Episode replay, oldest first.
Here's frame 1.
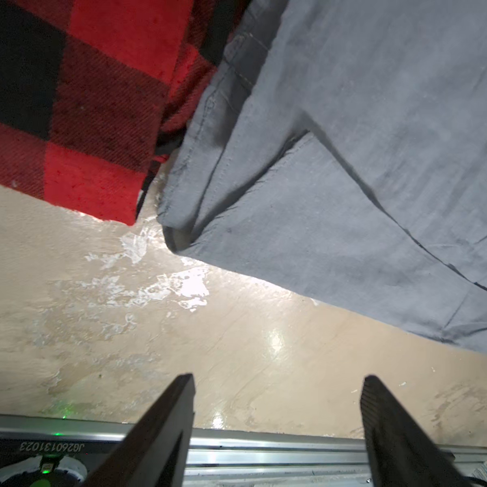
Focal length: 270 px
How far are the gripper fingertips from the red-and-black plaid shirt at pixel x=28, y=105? approx. 0.133 m
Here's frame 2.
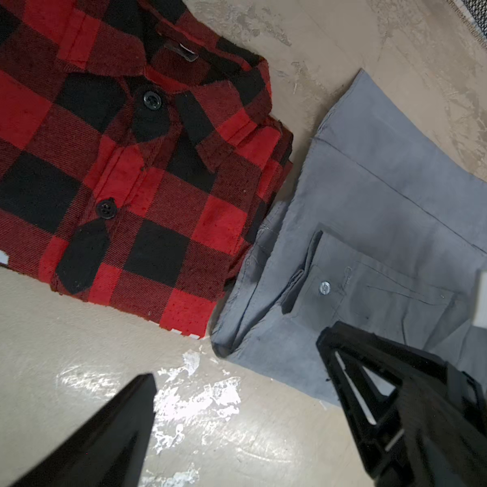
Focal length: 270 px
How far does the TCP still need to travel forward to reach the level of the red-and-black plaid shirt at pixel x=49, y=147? approx. 0.131 m
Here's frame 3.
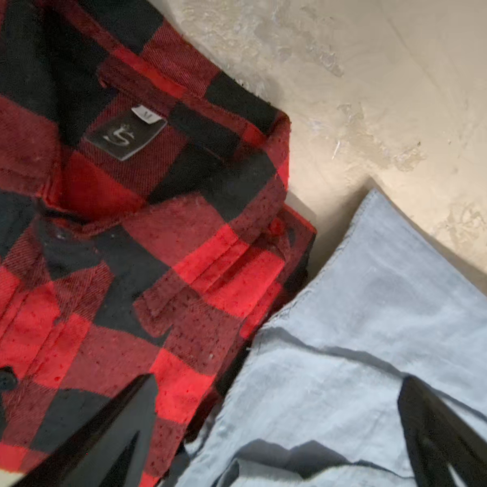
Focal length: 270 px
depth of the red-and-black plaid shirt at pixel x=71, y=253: approx. 0.128 m
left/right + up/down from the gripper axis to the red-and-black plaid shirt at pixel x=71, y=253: 0.095 m left, 0.023 m up
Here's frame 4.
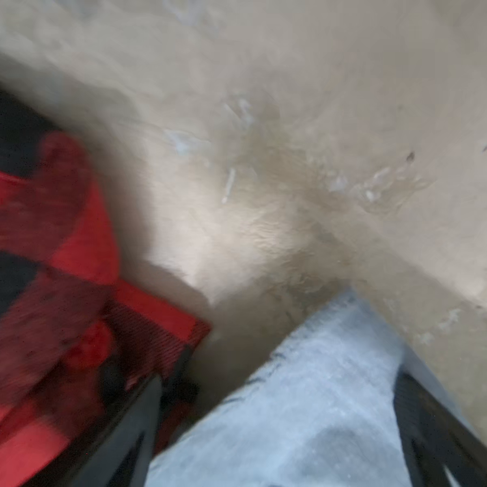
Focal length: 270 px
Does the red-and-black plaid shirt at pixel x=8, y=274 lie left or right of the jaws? left
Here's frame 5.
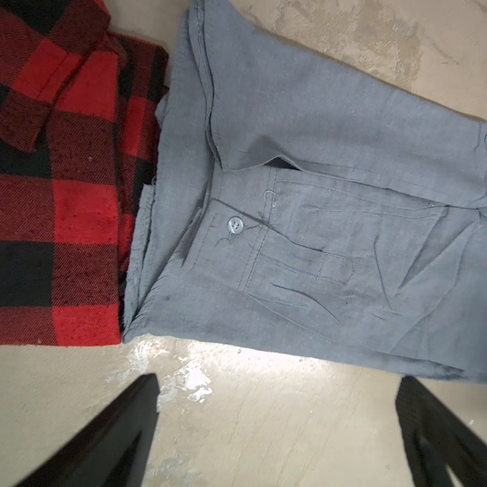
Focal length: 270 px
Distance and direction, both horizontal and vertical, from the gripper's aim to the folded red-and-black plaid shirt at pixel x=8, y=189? 0.157 m left, 0.037 m up
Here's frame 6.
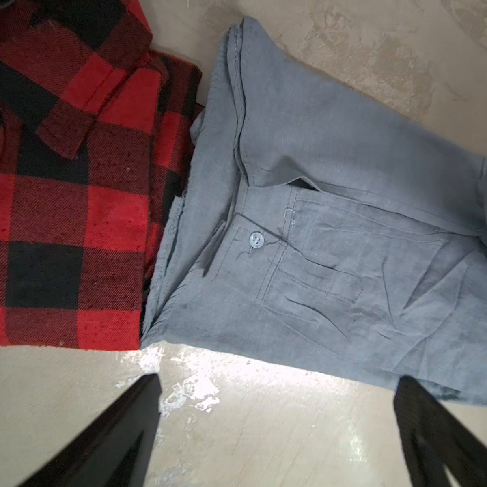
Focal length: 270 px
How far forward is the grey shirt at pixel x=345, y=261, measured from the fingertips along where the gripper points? approx. 0.163 m
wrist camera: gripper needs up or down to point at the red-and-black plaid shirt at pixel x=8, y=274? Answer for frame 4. up
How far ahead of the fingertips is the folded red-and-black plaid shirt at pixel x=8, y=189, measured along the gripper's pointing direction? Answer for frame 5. approx. 0.097 m
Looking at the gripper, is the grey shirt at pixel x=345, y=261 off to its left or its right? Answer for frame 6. right
